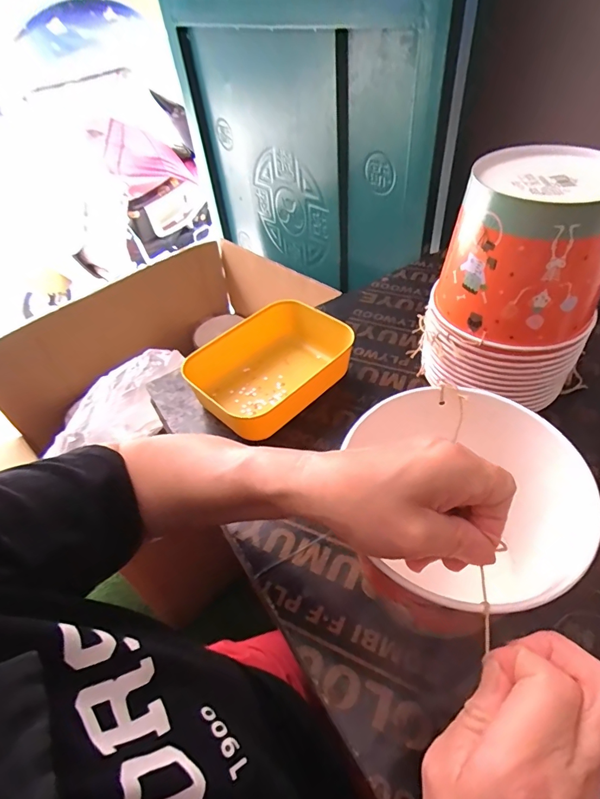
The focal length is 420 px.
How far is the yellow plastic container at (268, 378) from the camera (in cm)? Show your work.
Edge pixels: (210, 413), (334, 317)
Physical size ≈ 19.4 cm
Size in the image = sqrt((334 - 210)^2 + (413 - 317)^2) = 157 px
Distance = focal length * physical size / size in the image = 420 * 19.4 / 157 = 51.9 cm
